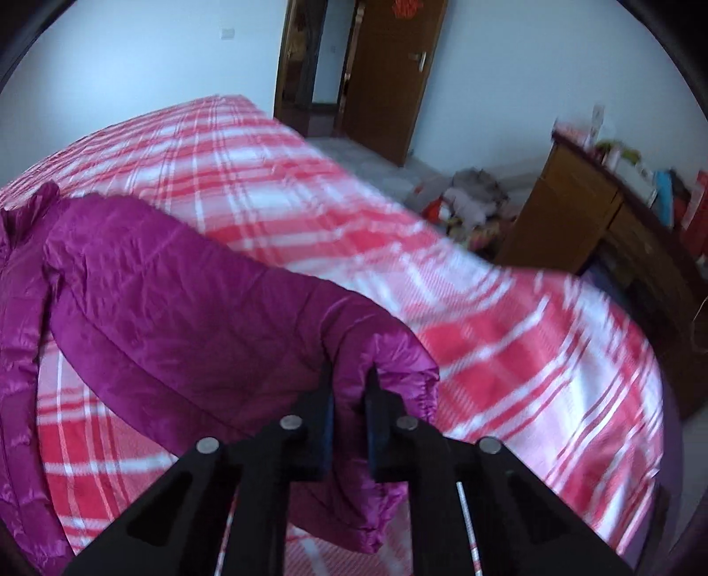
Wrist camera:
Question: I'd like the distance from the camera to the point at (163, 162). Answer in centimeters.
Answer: 34.9

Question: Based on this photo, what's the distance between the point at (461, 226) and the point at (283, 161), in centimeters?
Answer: 96.2

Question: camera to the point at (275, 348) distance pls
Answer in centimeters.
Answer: 14.6

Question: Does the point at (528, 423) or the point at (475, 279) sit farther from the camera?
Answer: point at (475, 279)

